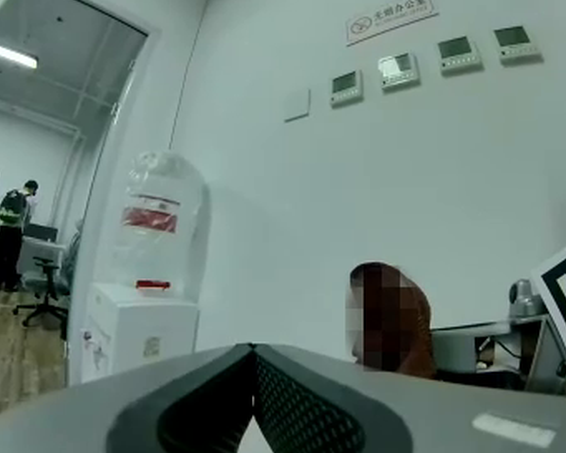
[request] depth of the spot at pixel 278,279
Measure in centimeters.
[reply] 61.1
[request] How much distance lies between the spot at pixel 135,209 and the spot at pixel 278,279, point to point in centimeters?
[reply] 46.4
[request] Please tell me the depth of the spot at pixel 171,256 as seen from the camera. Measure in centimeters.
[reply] 70.5
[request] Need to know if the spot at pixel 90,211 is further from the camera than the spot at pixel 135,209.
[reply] yep
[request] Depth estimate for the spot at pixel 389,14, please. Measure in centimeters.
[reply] 52.9
